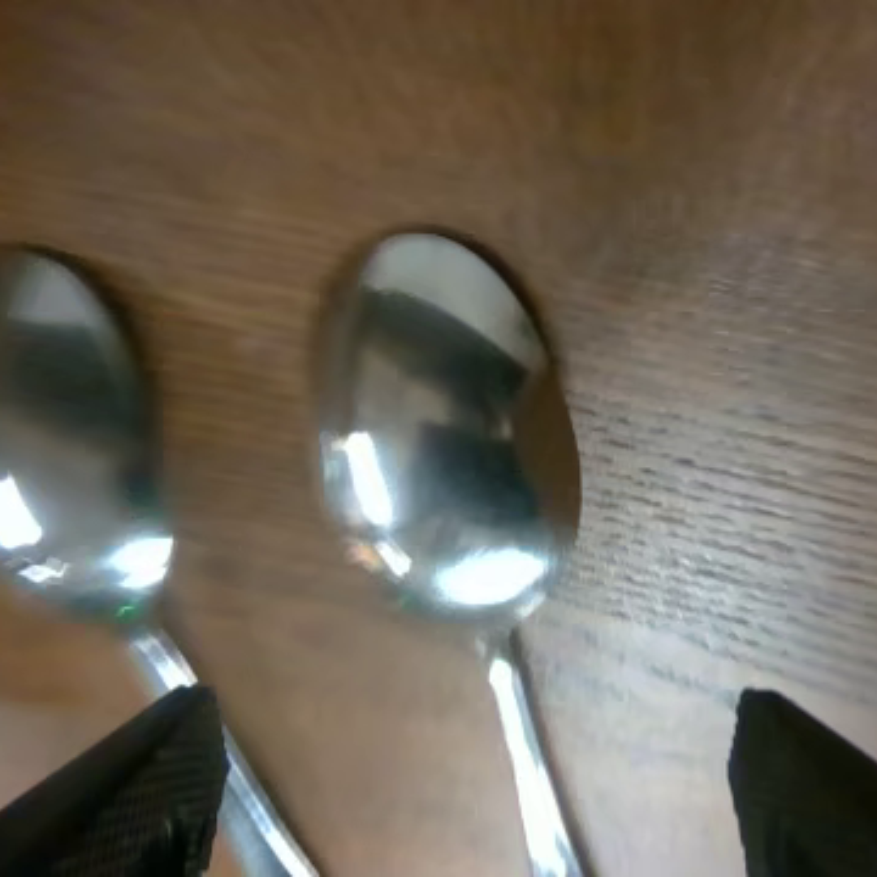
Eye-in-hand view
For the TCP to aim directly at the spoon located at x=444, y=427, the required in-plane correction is 0.4 cm to the left and 1.8 cm up.
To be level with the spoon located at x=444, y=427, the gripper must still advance 4.7 cm.
